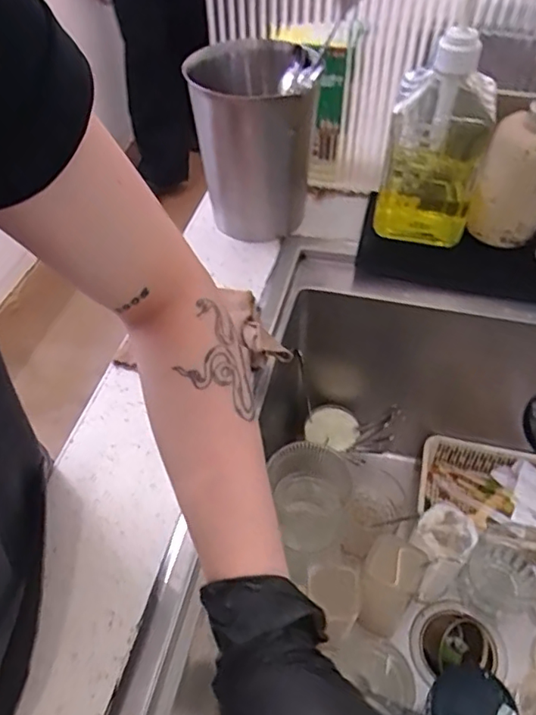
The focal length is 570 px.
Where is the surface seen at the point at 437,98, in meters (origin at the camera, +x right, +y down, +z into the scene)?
(0.169, -0.258, 0.564)

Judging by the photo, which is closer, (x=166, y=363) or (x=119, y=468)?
(x=166, y=363)

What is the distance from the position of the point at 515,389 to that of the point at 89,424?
1.785ft

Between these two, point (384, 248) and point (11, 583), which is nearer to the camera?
point (11, 583)

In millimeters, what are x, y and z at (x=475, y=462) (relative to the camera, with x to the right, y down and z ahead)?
(283, 143, 776)

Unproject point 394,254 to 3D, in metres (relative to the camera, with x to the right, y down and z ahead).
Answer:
(0.150, -0.122, 0.674)

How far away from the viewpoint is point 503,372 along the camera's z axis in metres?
0.734

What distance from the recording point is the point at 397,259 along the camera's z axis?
2.199ft

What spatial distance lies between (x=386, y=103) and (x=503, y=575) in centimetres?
55.3

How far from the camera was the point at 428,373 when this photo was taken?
0.833 m

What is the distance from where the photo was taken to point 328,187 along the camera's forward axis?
2.447 feet

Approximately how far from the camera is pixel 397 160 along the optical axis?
604mm

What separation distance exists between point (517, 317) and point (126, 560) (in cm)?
45.3

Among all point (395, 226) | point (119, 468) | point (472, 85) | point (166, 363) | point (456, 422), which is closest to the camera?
point (166, 363)

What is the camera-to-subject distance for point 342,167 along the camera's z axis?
0.721 meters

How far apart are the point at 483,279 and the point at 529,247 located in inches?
2.59

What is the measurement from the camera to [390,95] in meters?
0.614

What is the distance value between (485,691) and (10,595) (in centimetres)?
43.5

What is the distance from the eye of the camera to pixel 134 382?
0.532 m

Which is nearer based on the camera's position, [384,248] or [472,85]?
[472,85]

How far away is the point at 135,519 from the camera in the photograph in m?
0.446

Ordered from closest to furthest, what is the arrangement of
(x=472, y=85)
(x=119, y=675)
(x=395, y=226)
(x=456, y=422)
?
(x=119, y=675), (x=472, y=85), (x=395, y=226), (x=456, y=422)

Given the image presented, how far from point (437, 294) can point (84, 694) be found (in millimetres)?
491
